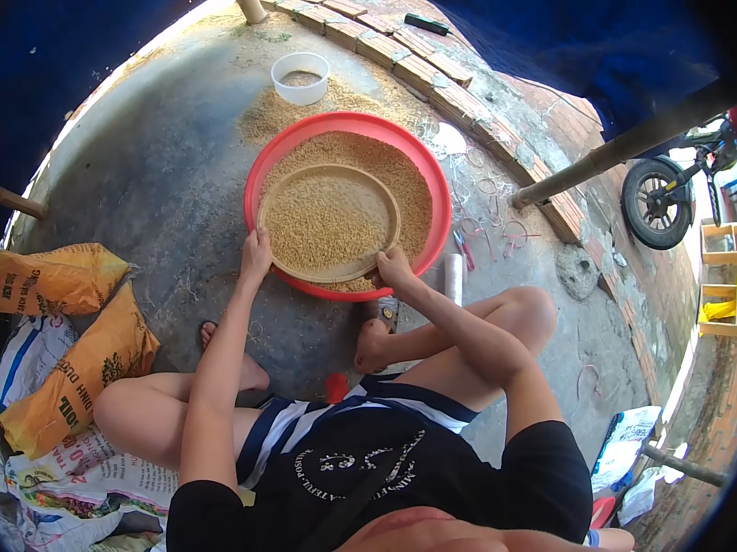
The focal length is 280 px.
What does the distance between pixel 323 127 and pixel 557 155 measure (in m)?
0.903

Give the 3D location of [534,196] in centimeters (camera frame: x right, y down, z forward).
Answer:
(48.9, -22.8, 70.3)

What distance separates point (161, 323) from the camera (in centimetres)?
61.6

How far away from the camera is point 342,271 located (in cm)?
48.9

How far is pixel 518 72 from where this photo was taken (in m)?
0.394

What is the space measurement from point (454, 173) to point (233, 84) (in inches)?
32.09

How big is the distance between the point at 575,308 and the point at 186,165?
1360mm

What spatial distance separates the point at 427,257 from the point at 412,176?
0.738 feet

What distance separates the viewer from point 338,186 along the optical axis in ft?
1.873

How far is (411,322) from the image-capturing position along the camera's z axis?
72.2 cm

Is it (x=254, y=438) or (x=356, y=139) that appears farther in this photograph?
(x=356, y=139)

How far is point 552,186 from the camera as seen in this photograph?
60.3cm

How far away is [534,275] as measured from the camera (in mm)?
791

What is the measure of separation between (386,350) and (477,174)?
1.992ft

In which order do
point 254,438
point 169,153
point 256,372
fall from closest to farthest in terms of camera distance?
point 254,438, point 256,372, point 169,153

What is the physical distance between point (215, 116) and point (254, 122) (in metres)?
0.172

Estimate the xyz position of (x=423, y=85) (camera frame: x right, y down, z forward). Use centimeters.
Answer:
(19.6, -63.0, 77.1)

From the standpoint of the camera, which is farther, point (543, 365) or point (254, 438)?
point (543, 365)

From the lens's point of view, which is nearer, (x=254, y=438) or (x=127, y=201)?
(x=254, y=438)

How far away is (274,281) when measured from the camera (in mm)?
687

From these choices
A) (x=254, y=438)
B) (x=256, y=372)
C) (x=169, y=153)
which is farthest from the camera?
(x=169, y=153)

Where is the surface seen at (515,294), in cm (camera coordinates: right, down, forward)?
(24.0, 3.0, 41.7)

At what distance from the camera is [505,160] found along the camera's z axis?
2.624ft
